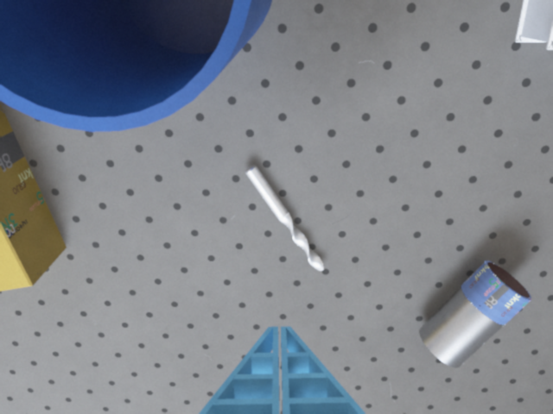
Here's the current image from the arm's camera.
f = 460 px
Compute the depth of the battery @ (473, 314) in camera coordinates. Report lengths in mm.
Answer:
Measured from the camera, the battery @ (473, 314) is 216 mm away.
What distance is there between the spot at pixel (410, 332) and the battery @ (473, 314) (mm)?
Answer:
As the crow flies, the spot at pixel (410, 332) to the battery @ (473, 314) is 44 mm.
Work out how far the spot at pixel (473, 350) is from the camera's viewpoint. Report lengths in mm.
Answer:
Measured from the camera, the spot at pixel (473, 350) is 223 mm away.
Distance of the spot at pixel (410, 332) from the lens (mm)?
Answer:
Relative to the camera, the spot at pixel (410, 332) sits at a depth of 251 mm.
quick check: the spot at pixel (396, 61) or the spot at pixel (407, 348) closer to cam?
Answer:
Looking at the spot at pixel (396, 61) and the spot at pixel (407, 348), what sits nearer the lens is the spot at pixel (396, 61).
